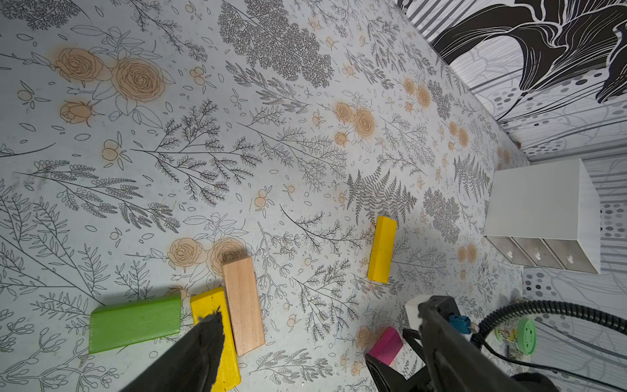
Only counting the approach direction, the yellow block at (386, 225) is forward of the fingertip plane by 8.7 in.
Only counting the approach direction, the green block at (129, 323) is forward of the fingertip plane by 2.3 in.
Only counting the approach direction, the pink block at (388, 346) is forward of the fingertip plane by 5.3 in.
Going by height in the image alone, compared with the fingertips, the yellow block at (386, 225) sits higher.
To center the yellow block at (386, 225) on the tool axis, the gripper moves 4.2 in right and 3.9 in down.
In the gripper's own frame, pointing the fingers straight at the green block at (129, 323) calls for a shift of 6.2 in left and 3.3 in down.
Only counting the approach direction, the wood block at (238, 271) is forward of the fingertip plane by 4.3 in.
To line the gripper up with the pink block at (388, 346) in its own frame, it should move 4.2 in right and 9.5 in down.
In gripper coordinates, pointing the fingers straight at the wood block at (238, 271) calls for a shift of 3.2 in left and 3.2 in down.
